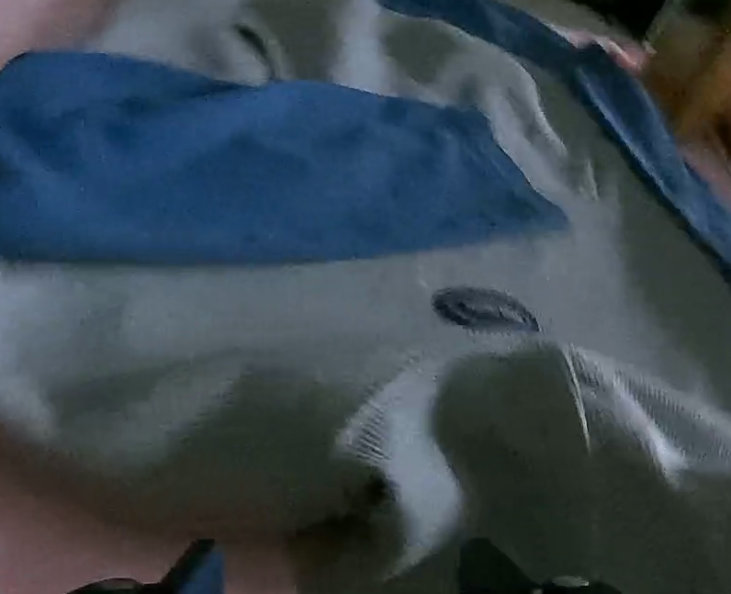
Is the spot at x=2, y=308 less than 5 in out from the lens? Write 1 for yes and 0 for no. 0
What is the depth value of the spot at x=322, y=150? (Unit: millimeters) 333 mm.
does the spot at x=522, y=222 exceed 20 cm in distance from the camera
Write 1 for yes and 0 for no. 1
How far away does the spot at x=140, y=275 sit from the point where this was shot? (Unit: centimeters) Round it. 25 cm.
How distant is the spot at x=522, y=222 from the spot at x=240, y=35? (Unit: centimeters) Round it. 20 cm.
